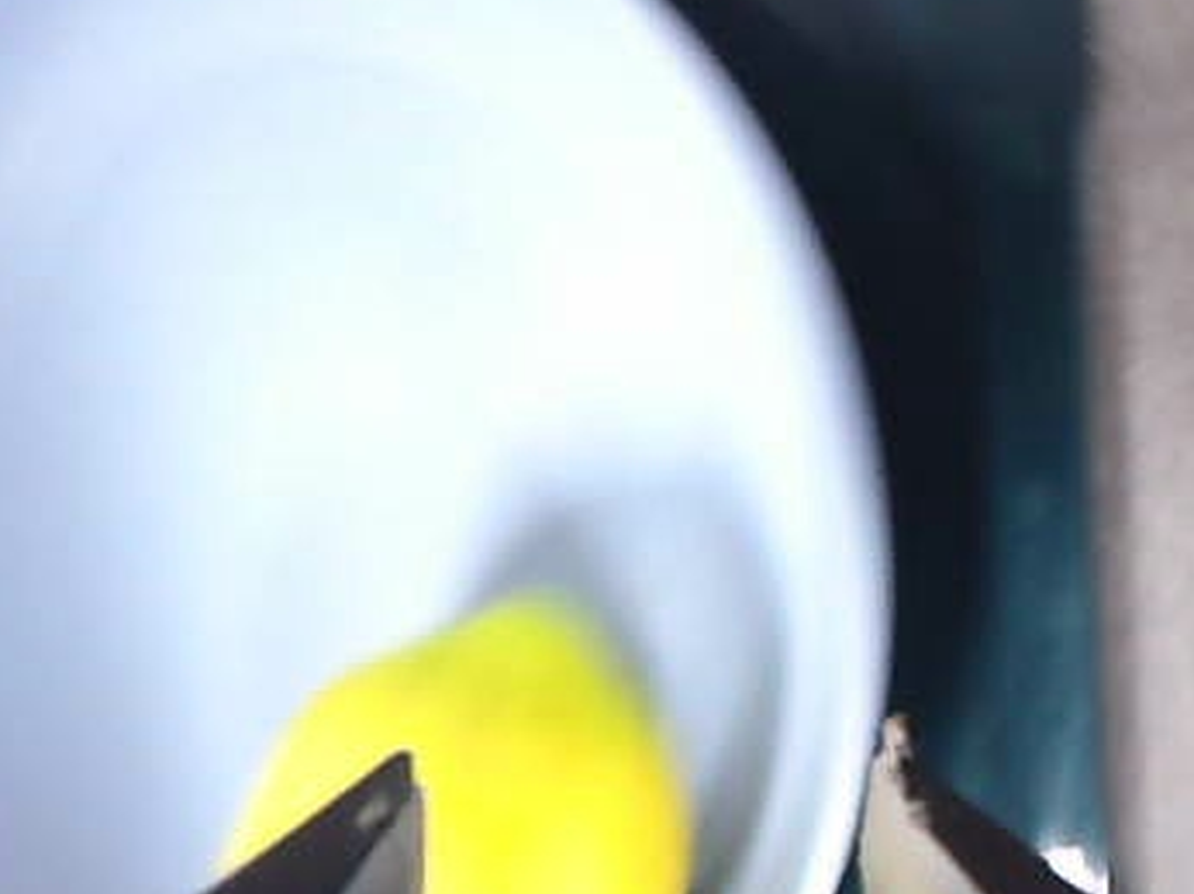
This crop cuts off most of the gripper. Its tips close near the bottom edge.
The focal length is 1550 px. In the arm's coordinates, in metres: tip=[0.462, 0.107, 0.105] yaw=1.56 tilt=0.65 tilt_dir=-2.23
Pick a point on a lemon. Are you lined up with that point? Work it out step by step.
Lemon: pixel (502, 878)
Going straight down, the gripper lands at: (978, 741)
Offset right in the picture ≈ -0.040 m
Offset up in the picture ≈ -0.013 m
Picture right, in the arm's axes = (cos(yaw), sin(yaw)) = (cos(1.56), sin(1.56)) = (0.011, 1.000)
Picture up, in the arm's axes = (-sin(yaw), cos(yaw)) = (-1.000, 0.011)
Move = offset right × picture right + offset up × picture up = -0.040 × (0.011, 1.000) + (-0.013) × (-1.000, 0.011) = (0.013, -0.040) m
New position = tip + move = (0.462, 0.107) + (0.013, -0.040) = (0.475, 0.067) m
Distance to move = √(0.013² + (-0.040)²) = 0.042 m
Lined up (within 0.02 m)? 0.042 ≥ 0.02, so no
